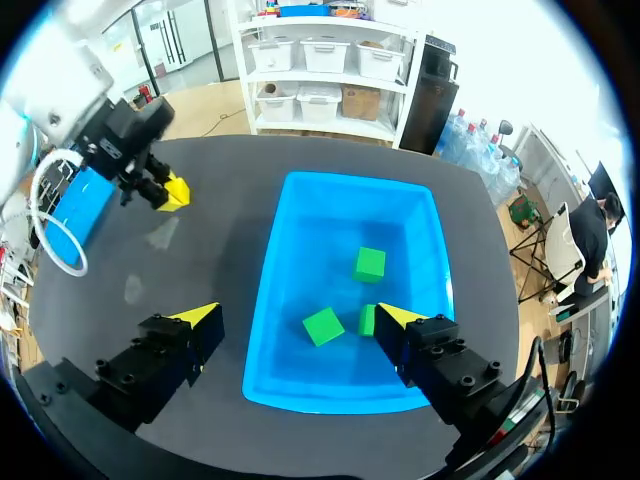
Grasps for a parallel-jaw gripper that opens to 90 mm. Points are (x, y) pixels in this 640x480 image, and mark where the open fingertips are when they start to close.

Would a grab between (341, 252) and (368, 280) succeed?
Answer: No

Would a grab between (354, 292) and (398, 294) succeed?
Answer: No

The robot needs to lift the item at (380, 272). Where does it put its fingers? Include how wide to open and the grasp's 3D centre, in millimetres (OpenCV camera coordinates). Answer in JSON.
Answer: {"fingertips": [[344, 264], [387, 273]], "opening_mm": 52, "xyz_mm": [67, 41, 233]}

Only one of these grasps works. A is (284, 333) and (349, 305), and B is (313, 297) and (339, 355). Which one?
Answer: B

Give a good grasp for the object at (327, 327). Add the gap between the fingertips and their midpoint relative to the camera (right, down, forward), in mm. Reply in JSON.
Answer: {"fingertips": [[299, 339], [343, 316]], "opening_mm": 52, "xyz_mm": [15, 97, 201]}

